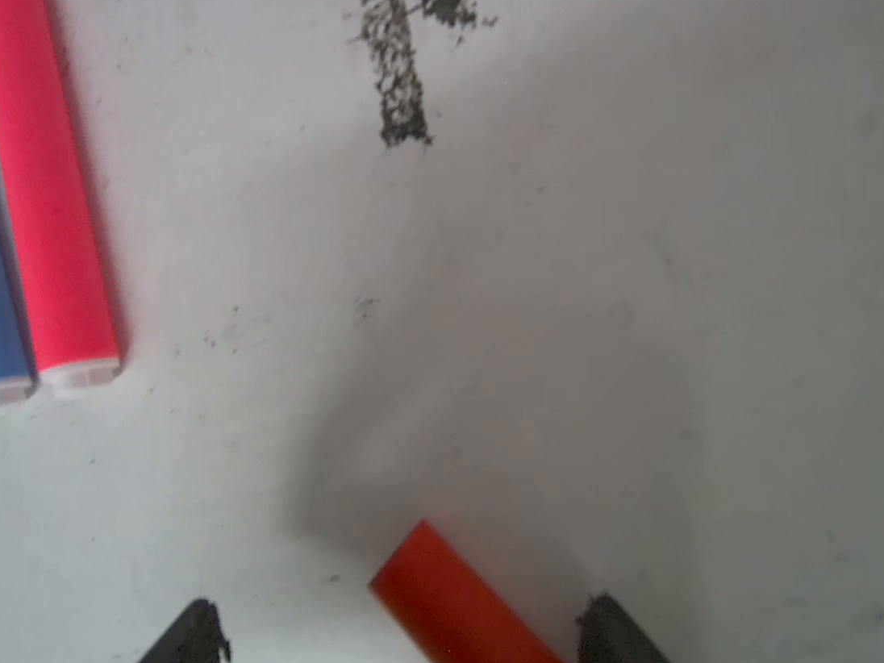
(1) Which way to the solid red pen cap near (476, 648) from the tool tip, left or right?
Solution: Right, I think.
